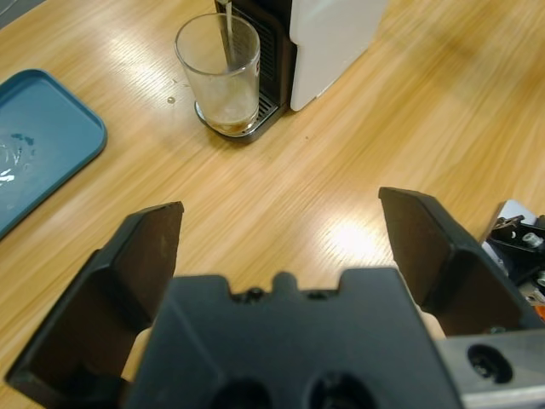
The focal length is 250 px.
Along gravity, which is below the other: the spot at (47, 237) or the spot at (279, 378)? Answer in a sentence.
The spot at (47, 237) is lower.

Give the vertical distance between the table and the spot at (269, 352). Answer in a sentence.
It's 9.0 in up.

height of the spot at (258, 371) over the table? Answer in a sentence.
Its height is 9.0 in.

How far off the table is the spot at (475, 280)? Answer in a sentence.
It's 8.1 in up.

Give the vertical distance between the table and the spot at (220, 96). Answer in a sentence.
Its height is 3.1 in.

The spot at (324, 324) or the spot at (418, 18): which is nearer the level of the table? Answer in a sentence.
The spot at (418, 18) is lower.

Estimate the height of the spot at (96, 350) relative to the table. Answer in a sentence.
Its height is 7.7 in.

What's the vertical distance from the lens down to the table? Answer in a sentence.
The camera is at 10.9 in.

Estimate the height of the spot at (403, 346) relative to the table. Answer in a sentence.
Its height is 9.0 in.

